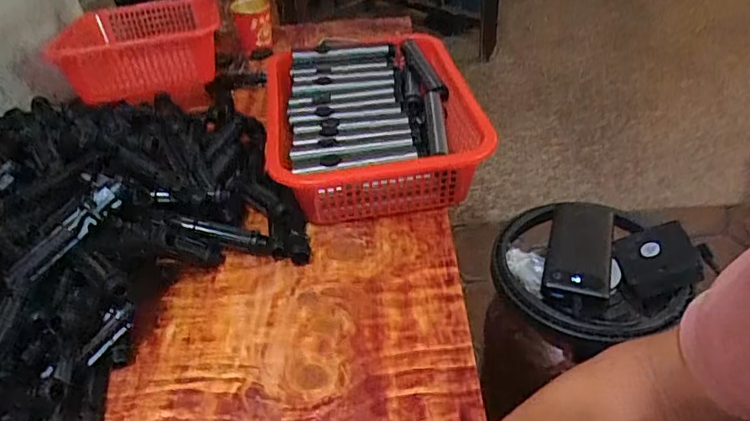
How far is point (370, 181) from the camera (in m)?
0.665
